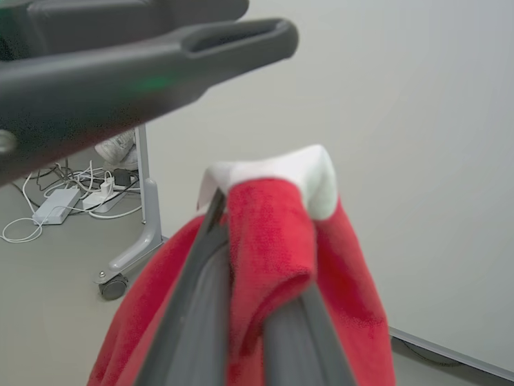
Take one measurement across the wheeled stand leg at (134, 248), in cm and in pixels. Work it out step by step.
Actual span ≈ 26.5 cm
Edges: (108, 300), (158, 201)
Span in the image = √((158 − 108)² + (300 − 201)²) = 111 px
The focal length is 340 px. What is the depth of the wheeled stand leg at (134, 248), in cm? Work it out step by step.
Depth = focal length × actual span ÷ span in the image = 340 × 26.5 ÷ 111 = 81.2 cm
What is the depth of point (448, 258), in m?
0.57
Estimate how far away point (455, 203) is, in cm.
53.4
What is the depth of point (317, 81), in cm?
58.2
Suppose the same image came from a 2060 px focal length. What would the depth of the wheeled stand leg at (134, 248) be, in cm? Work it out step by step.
Depth = focal length × actual span ÷ span in the image = 2060 × 26.5 ÷ 111 = 491.8 cm
